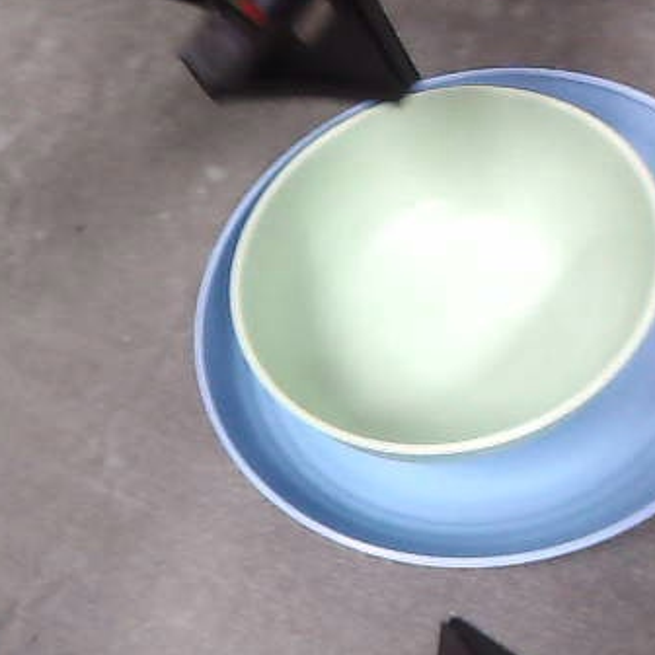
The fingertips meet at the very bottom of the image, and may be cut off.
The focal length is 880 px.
How far should the hand move laterally to line up with the plate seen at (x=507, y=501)?
A. 102 mm to the left
B. 102 mm to the right
=> B. 102 mm to the right
Compute the x-y correction (tool frame, no approach) needed to point the gripper at the bowl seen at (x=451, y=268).
A. 93 mm to the left, then 10 mm up
B. 93 mm to the right, then 10 mm up
=> B. 93 mm to the right, then 10 mm up
From the camera, how far is the bowl?
A. 545 mm
B. 1366 mm
C. 344 mm
D. 863 mm
=> C. 344 mm
how far do the fingers have to go forward to get to the plate
A. 172 mm
B. 112 mm
=> A. 172 mm
